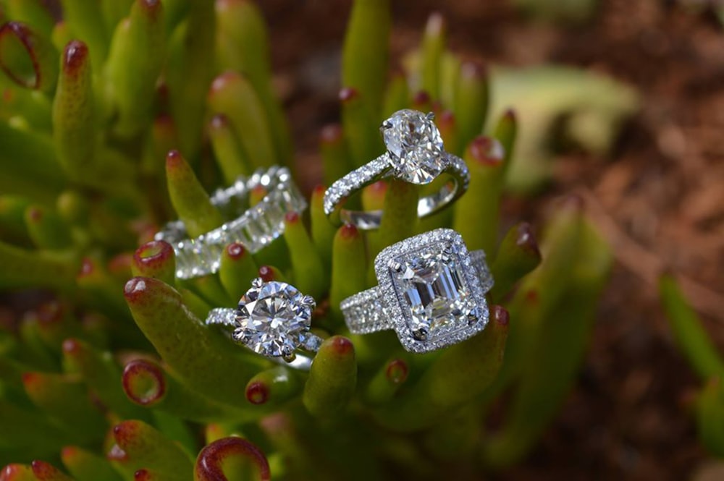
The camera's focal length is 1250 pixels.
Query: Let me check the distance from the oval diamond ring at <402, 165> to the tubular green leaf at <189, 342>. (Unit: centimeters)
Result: 3.6 cm
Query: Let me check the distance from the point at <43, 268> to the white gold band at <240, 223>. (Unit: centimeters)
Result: 4.2 cm
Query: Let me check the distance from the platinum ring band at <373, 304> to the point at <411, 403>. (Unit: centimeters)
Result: 1.8 cm
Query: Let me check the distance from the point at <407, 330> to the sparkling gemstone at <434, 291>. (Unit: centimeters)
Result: 0.7 cm
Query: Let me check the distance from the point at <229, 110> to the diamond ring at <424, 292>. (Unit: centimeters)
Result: 4.9 cm
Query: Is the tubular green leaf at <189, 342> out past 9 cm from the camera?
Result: yes
